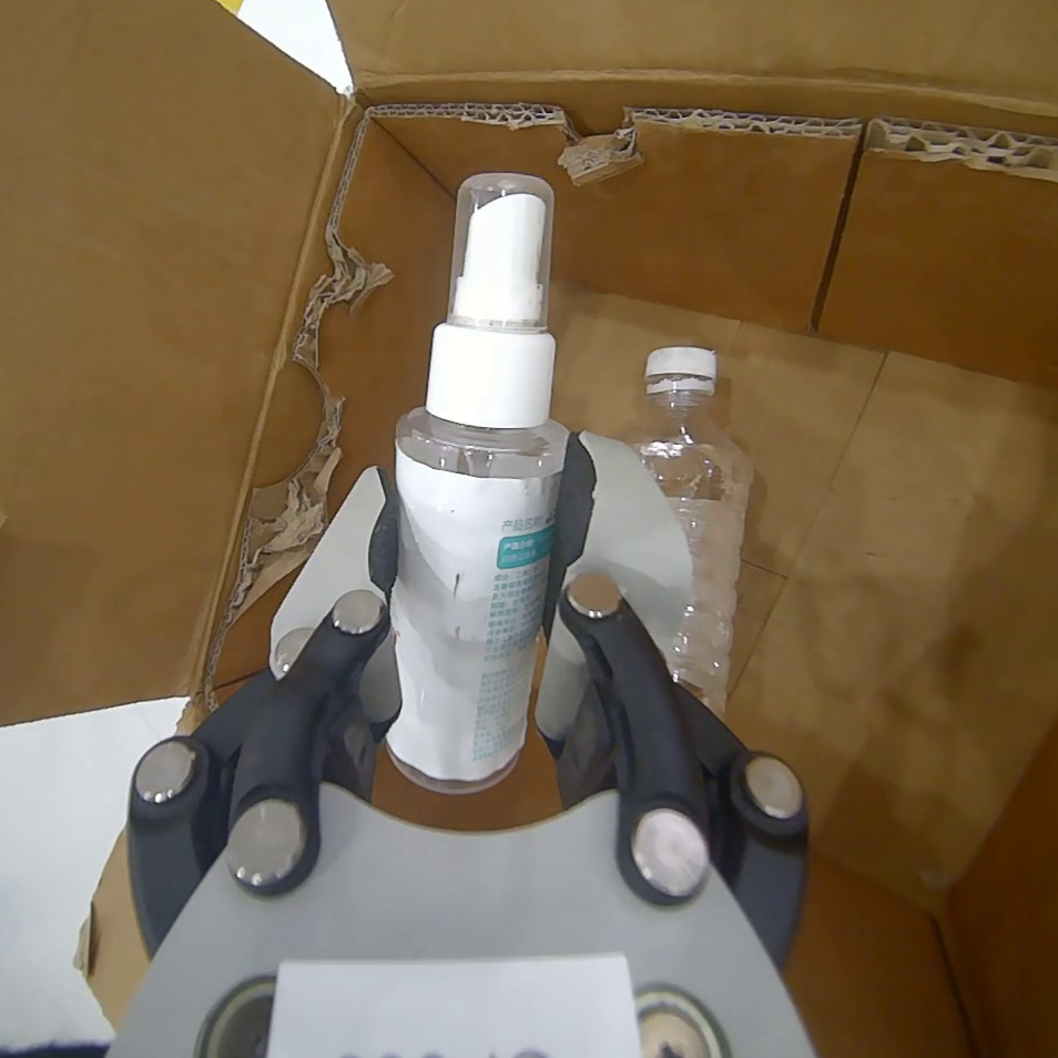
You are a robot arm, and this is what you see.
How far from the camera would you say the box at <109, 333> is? around 146 millimeters
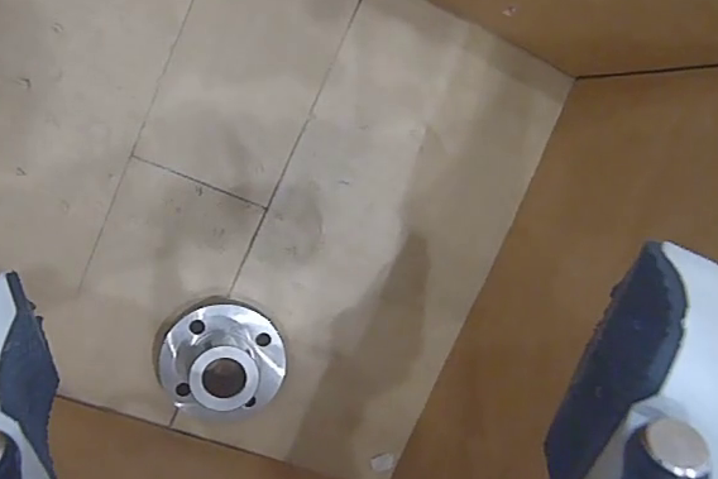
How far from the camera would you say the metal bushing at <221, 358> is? around 262 millimeters
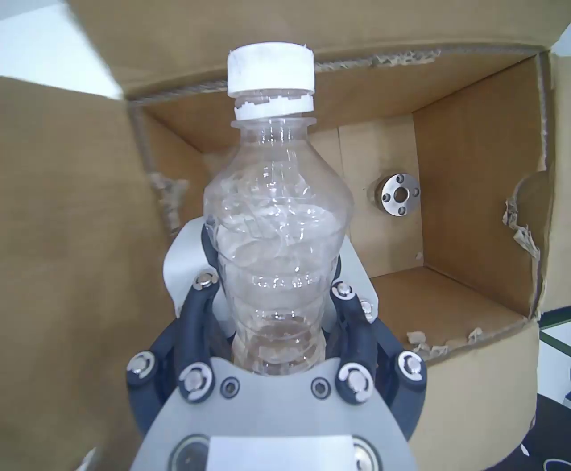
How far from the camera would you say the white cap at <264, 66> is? around 72 millimeters
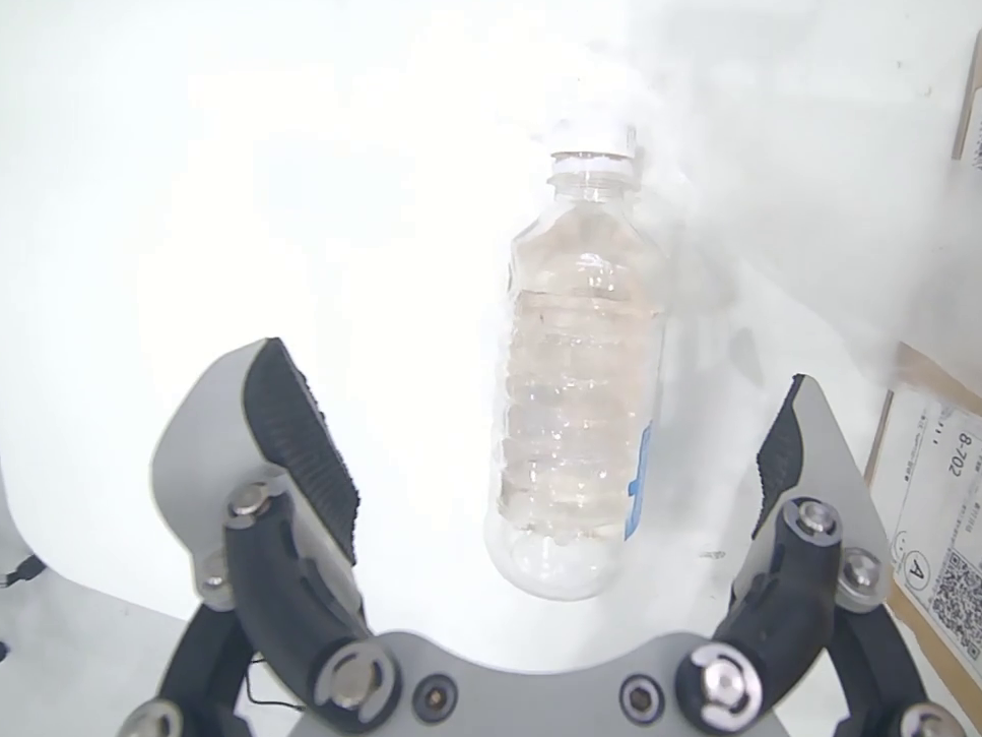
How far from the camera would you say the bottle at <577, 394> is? around 170 millimeters
